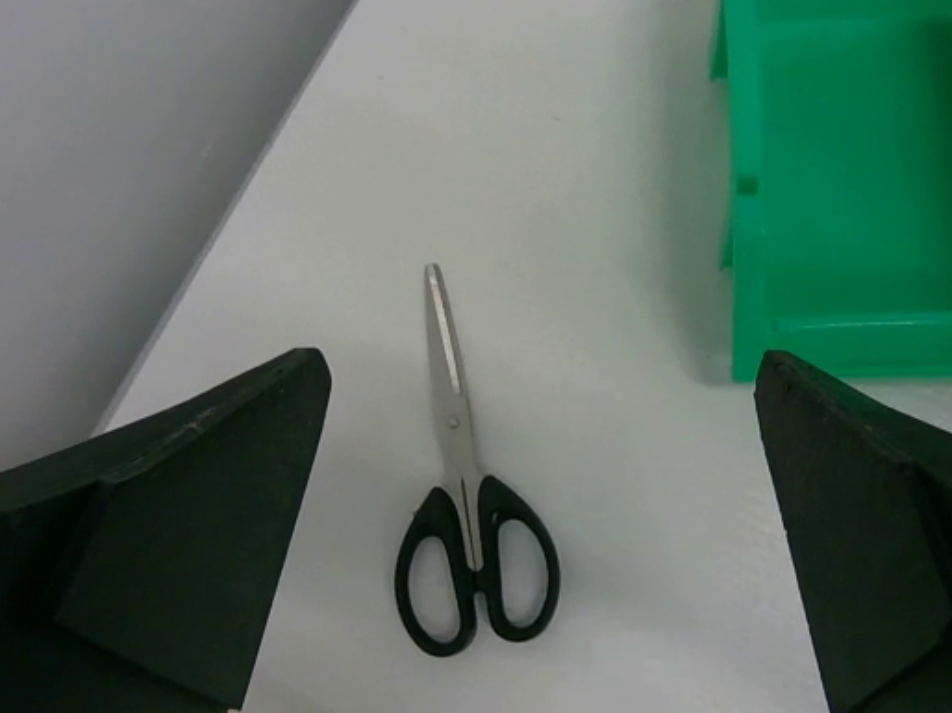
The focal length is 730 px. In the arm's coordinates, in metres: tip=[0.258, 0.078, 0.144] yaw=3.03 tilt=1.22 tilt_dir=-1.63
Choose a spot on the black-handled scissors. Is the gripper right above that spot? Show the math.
Black-handled scissors: pixel (463, 513)
Spot straight below the gripper: (601, 445)
Error right in the picture ~ -0.054 m
Error up in the picture ~ -0.026 m
Picture right, in the arm's axes = (cos(yaw), sin(yaw)) = (cos(3.03), sin(3.03)) = (-0.994, 0.111)
Picture up, in the arm's axes = (-sin(yaw), cos(yaw)) = (-0.111, -0.994)
Move = error right * picture right + error up * picture up = -0.054 * (-0.994, 0.111) + (-0.026) * (-0.111, -0.994) = (0.057, 0.020) m
Goal = tip + move = (0.258, 0.078) + (0.057, 0.020) = (0.315, 0.098) m
Distance to move = sqrt(0.057**2 + 0.020**2) = 0.060 m
Lined up (within 0.02 m)? 0.060 >= 0.02, so no
